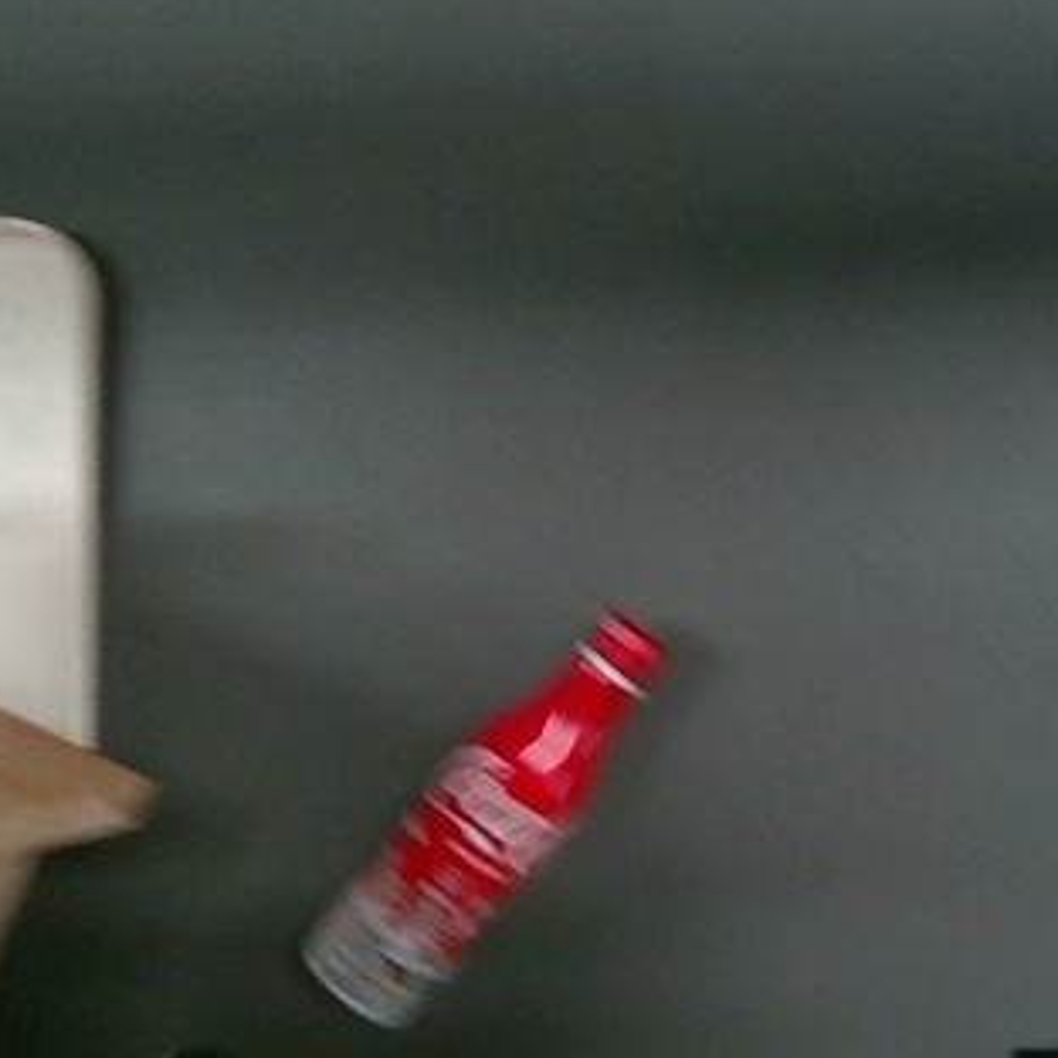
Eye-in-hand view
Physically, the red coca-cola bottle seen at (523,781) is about 20.2cm in length.
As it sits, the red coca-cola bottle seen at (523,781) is 3.1cm tall.
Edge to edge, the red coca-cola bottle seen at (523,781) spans 5.7cm.
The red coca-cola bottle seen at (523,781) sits 52.5cm from the camera.
